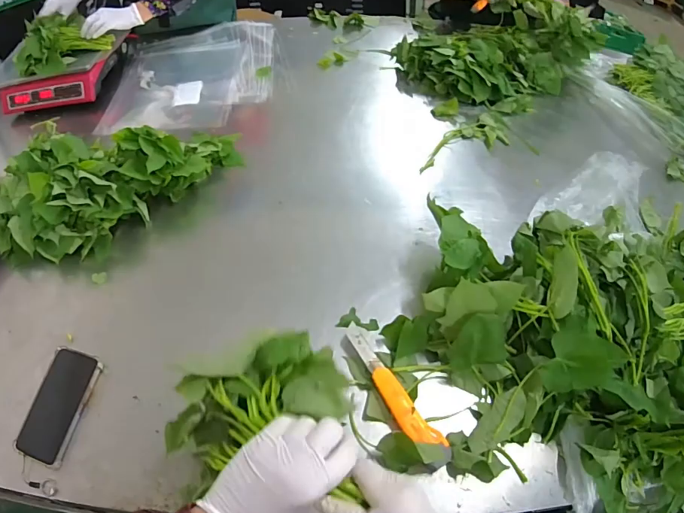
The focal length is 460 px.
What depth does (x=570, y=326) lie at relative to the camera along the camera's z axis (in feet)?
1.742

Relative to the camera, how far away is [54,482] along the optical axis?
44.6cm

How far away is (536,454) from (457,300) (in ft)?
0.730

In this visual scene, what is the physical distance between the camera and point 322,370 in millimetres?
438

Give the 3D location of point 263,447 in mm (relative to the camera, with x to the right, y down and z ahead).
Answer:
(-53, 136, 306)

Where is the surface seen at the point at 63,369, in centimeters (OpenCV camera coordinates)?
(-37.4, 14.9, 52.8)

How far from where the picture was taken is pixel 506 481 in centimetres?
49.2

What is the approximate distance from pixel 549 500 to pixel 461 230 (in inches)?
14.43

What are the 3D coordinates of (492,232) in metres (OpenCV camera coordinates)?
(0.250, -0.043, 0.735)

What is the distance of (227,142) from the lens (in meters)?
0.810

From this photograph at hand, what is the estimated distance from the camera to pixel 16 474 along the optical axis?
442mm

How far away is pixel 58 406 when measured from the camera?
0.495m

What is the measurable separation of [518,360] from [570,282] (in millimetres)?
126

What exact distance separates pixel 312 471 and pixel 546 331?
1.255 ft

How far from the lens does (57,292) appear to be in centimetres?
63.3

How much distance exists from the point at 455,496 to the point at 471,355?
0.171 metres

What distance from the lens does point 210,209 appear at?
805 millimetres

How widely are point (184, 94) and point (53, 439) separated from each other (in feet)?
2.559

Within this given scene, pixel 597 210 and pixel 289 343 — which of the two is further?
pixel 597 210
